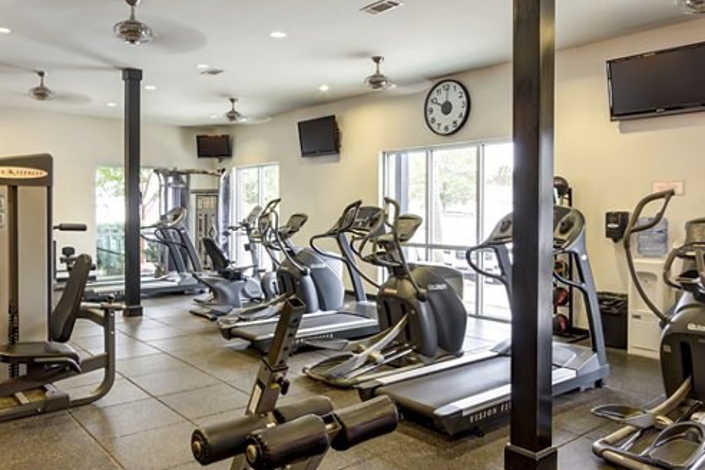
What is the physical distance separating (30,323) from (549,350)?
11.6ft

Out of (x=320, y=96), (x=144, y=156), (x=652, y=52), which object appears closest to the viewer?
(x=652, y=52)

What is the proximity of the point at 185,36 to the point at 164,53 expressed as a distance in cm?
79

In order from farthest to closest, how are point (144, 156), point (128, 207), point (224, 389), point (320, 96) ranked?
point (144, 156)
point (320, 96)
point (128, 207)
point (224, 389)

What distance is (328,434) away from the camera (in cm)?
141

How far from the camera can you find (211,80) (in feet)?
25.6

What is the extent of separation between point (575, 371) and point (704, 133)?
8.89 feet

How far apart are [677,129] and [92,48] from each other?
6.14 m

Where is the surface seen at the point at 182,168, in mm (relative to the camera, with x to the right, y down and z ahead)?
(-3622, -1422, 11801)

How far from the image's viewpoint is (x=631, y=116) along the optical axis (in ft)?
18.6

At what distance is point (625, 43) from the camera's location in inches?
227

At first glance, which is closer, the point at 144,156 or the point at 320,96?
the point at 320,96

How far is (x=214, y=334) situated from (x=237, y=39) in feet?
10.7

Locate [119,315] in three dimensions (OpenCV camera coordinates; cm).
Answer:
(-306, 106, 727)

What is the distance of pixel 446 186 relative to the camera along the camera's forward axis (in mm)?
7934

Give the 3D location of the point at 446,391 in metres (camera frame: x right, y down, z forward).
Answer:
(0.62, 1.05, 3.78)

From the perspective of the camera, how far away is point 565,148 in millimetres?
6335

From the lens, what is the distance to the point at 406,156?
27.8 feet

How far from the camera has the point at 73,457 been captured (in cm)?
315

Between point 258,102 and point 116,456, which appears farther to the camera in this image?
point 258,102

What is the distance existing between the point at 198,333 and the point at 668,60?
5.57 m

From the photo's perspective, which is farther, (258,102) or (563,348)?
(258,102)

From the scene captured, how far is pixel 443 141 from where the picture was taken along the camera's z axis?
7668 millimetres
